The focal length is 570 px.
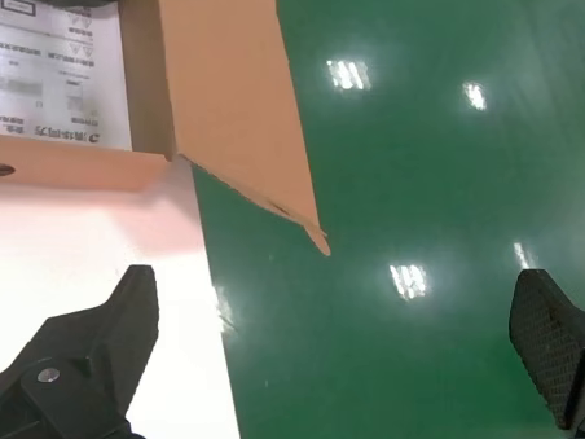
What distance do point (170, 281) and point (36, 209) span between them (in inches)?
3.28

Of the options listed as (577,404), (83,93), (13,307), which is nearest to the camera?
(577,404)

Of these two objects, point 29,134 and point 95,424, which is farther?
point 29,134

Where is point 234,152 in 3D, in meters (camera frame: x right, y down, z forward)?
(-0.039, -0.045, 0.385)

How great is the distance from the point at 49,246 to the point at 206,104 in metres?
0.13

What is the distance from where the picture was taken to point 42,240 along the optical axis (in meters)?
0.31

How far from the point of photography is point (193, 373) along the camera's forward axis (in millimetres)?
325

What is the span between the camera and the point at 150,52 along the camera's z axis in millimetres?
351

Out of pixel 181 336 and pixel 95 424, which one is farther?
pixel 181 336

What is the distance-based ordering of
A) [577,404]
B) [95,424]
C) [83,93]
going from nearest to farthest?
[95,424]
[577,404]
[83,93]

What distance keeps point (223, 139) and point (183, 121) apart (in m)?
0.04

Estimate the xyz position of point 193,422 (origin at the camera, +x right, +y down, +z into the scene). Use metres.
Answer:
(-0.056, 0.116, 0.316)

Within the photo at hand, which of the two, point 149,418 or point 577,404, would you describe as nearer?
point 577,404

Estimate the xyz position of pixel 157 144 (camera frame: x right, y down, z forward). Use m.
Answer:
(-0.079, -0.044, 0.337)

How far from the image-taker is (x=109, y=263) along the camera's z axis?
322 millimetres

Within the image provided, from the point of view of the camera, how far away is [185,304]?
336 mm

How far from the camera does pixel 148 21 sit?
358 millimetres

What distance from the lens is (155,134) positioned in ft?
1.11

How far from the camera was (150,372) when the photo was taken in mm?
314

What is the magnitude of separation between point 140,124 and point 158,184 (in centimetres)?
3.8

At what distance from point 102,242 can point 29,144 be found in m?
0.07

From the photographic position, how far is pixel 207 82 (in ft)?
1.22

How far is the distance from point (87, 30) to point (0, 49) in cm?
5.6
